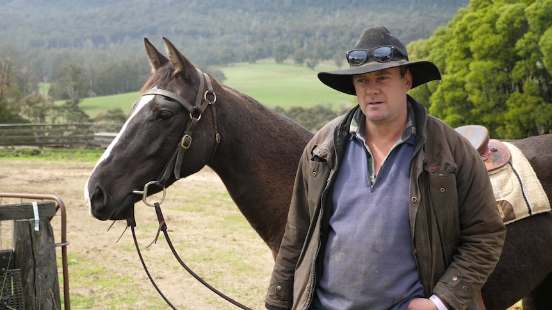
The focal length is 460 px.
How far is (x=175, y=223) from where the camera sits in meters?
9.81

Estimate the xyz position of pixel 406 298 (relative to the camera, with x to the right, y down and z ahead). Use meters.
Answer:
(0.58, 0.64, 2.04)

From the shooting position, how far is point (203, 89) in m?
2.94

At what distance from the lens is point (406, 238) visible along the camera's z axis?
2.04 m

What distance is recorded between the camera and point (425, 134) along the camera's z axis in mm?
2078

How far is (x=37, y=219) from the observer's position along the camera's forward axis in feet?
12.7

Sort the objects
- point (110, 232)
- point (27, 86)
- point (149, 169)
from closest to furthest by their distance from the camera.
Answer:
point (149, 169)
point (110, 232)
point (27, 86)

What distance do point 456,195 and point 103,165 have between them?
199 cm

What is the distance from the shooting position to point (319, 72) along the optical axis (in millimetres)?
2371

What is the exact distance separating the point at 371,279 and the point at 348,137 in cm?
69

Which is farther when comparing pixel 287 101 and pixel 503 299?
pixel 287 101

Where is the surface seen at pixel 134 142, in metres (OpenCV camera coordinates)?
(-0.86, -0.07, 2.80)

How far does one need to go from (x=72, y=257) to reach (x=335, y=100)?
62.0 metres

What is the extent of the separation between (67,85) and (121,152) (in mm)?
69731

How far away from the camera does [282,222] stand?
3.11 m

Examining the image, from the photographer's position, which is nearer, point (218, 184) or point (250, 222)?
point (250, 222)

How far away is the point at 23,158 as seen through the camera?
19750 millimetres

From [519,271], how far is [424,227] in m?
1.46

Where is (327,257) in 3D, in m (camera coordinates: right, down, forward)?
(0.25, 0.49, 2.20)

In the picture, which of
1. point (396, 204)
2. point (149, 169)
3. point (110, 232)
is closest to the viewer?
point (396, 204)

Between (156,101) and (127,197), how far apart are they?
616 mm

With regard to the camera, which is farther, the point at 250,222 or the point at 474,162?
the point at 250,222

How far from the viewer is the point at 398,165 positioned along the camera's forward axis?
209 centimetres
